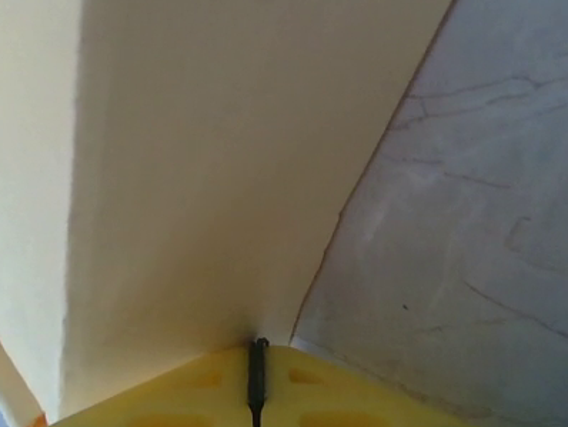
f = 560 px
Measured in 3D, the distance from the spot at (259, 283) to the spot at (351, 392) is 0.019 m.
Looking through the camera, the spot at (448, 366) is about 0.080 m away.
The spot at (378, 290) is at a depth of 0.084 m.
The 3D distance between the spot at (378, 290) and the spot at (334, 400) comes to 0.018 m.
Looking through the camera, the spot at (320, 300) is about 0.093 m away.
The camera sees the spot at (259, 283) at a depth of 0.082 m.
The camera sees the spot at (351, 392) at a depth of 0.075 m.
Seen from the camera, the spot at (274, 213) lies at a depth of 0.073 m.
